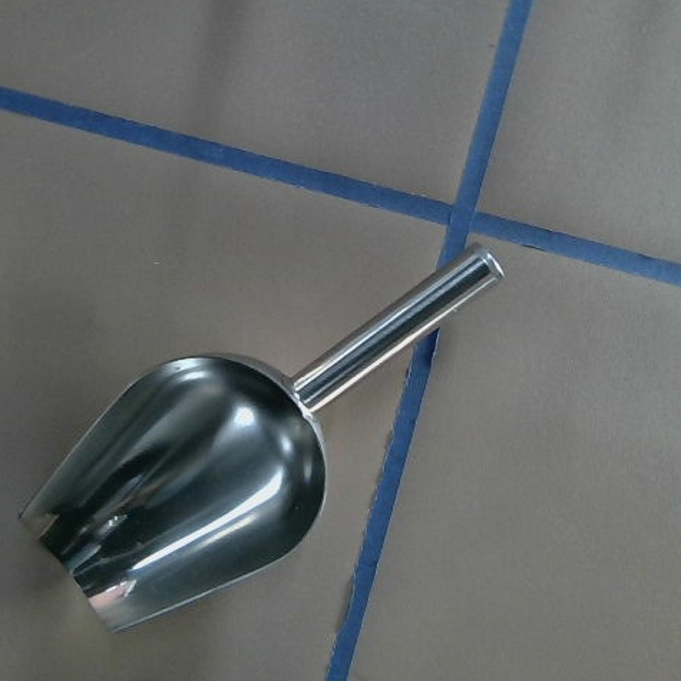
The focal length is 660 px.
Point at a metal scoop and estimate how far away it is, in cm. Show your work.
Location: (189, 479)
Endpoints: (72, 575), (488, 251)
Size in pixels = sqrt((488 - 72)**2 + (575 - 251)**2) = 527 px
Physical size ~ 23.9 cm
Depth = focal length * physical size / size in pixels = 660 * 23.9 / 527 = 29.9 cm
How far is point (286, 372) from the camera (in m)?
0.32
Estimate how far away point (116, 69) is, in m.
0.31
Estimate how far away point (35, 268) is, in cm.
31.3
